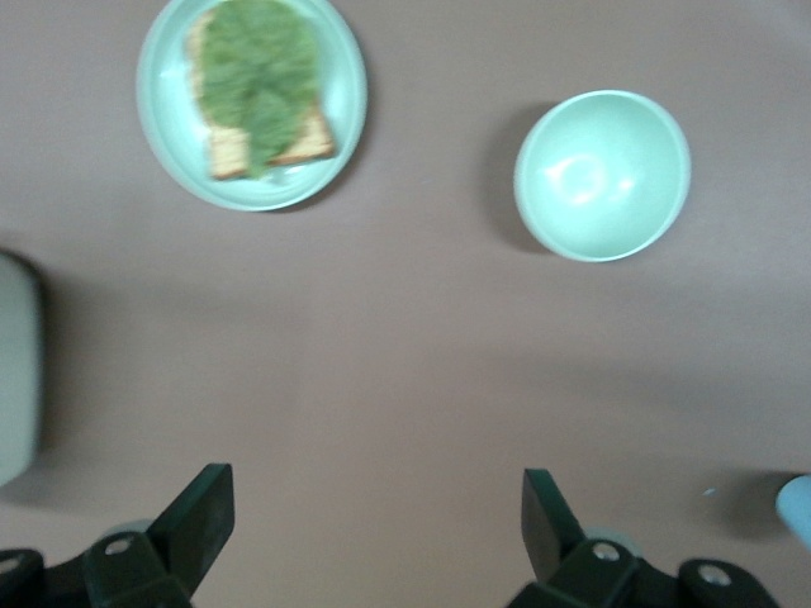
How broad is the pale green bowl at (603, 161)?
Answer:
About 14.1 centimetres.
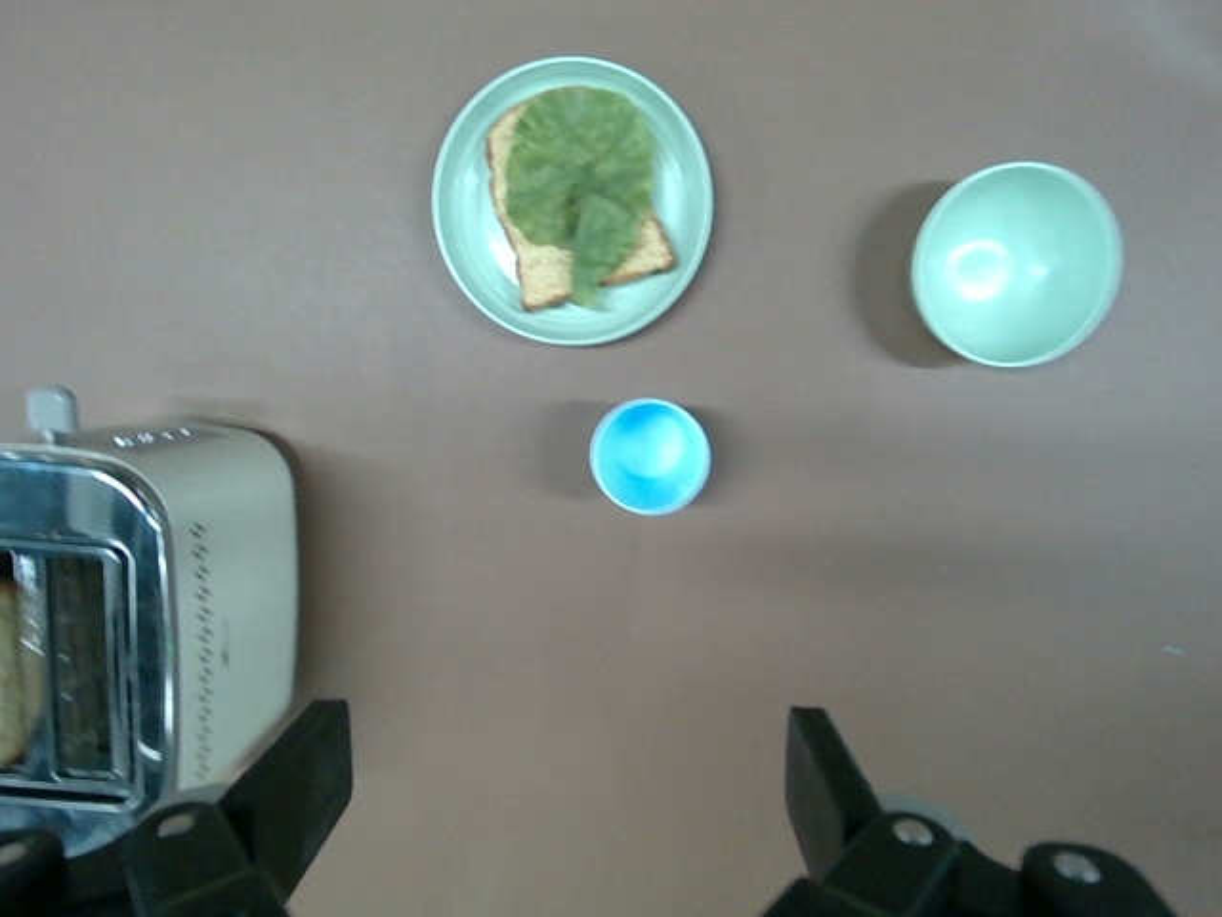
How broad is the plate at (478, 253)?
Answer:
About 20.1 centimetres.
